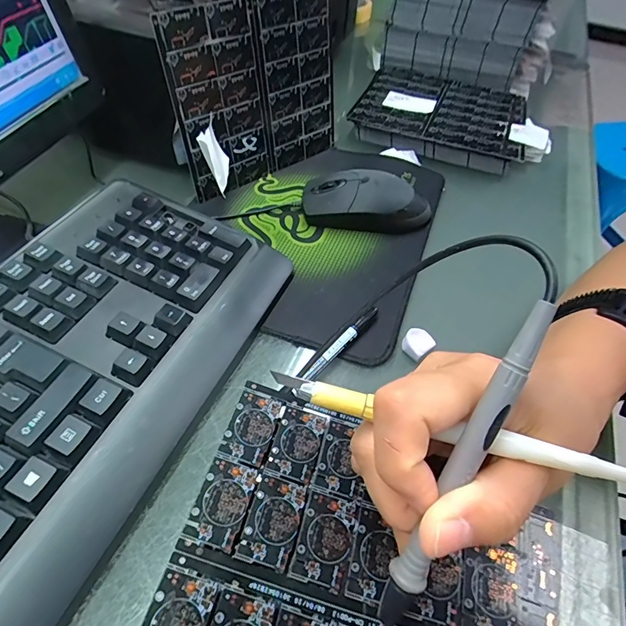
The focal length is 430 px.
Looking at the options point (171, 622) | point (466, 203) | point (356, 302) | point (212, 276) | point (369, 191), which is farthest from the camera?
point (466, 203)

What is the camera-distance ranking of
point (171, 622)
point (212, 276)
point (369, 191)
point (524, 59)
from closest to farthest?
point (171, 622) → point (212, 276) → point (369, 191) → point (524, 59)

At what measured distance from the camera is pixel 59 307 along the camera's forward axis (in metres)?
0.26

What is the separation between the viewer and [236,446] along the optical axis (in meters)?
0.21

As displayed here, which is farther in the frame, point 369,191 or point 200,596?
point 369,191

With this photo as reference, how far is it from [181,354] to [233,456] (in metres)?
0.09

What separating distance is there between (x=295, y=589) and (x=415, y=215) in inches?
11.85

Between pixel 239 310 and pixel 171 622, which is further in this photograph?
pixel 239 310

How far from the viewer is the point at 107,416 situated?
0.23 meters

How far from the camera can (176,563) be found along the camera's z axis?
17.1 cm

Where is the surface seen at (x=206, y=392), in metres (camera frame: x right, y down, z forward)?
(-0.066, 0.050, 0.265)

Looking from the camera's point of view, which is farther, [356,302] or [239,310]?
[356,302]

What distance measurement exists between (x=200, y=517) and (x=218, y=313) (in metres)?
0.14

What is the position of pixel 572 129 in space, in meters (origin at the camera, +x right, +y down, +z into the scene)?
(0.343, -0.242, 0.566)

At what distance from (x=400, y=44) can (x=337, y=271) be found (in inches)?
14.72

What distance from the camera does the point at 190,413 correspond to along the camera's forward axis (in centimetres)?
25.4

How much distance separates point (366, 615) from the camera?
17.3 cm

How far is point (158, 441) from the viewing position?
0.24m

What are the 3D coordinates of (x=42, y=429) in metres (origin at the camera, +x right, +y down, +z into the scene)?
(-0.138, 0.060, 0.219)

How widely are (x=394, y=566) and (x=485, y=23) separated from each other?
1.918 feet

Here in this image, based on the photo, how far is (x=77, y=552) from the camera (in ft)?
0.66

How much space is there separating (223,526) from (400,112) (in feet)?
1.49

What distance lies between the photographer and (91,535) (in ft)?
0.68
